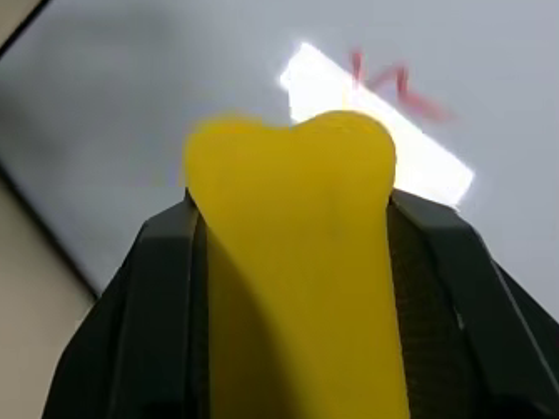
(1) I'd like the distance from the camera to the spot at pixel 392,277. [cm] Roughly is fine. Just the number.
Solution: 9
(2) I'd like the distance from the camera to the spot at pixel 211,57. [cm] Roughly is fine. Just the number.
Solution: 23
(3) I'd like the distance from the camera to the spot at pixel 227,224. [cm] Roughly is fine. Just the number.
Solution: 9
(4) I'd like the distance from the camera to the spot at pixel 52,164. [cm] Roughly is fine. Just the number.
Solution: 23
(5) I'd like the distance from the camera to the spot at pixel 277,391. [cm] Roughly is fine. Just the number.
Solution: 9
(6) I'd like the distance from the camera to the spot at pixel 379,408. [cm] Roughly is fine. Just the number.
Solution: 9
